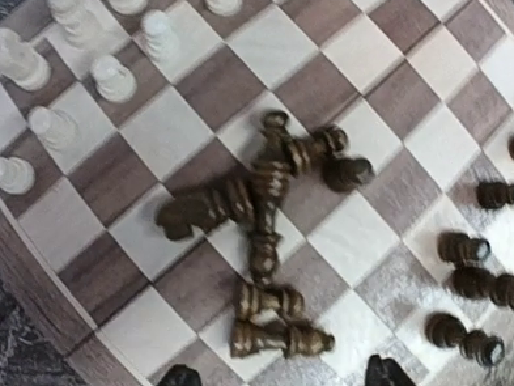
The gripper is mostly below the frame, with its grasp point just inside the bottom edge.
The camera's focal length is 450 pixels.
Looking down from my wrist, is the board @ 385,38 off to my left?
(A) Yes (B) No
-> B
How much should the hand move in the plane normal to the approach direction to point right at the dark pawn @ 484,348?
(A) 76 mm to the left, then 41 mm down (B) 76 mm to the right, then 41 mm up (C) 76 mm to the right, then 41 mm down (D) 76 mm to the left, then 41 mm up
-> C
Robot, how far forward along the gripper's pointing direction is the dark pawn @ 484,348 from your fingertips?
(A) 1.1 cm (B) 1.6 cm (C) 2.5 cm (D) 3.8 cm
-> D
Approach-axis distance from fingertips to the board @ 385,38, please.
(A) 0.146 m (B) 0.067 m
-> A
